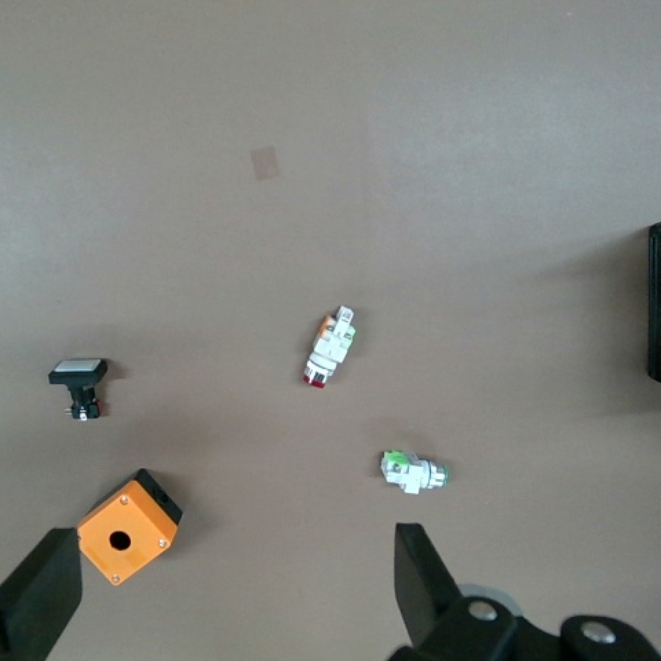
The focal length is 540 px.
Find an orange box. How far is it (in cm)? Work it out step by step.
Location: (128, 528)
Edges: (105, 500), (154, 559)
Apparent span = √((154 − 105)² + (559 − 500)²) = 77 px
True span ≈ 7.6 cm
Distance from the camera = focal length × true span ÷ apparent span = 540 × 7.6 ÷ 77 = 53.3 cm
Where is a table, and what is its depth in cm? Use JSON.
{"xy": [243, 138], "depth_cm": 51.3}
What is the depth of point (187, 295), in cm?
54.4
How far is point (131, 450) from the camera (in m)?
0.578
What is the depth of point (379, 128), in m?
0.508
